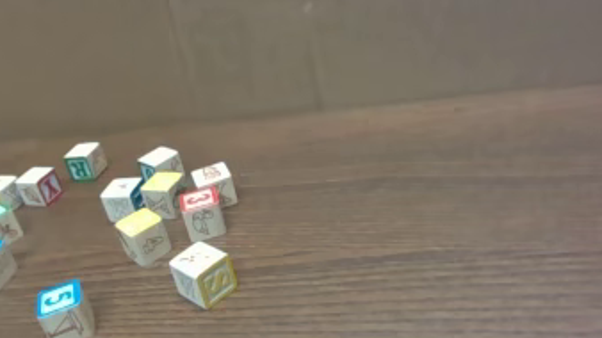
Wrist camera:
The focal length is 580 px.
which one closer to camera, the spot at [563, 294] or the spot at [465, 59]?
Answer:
The spot at [563, 294].
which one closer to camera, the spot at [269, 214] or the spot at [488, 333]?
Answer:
The spot at [488, 333].
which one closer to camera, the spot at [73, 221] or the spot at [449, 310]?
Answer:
The spot at [449, 310].
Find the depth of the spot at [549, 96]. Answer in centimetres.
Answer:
58.3 cm.
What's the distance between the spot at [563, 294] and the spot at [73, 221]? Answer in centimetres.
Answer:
40.8 cm.
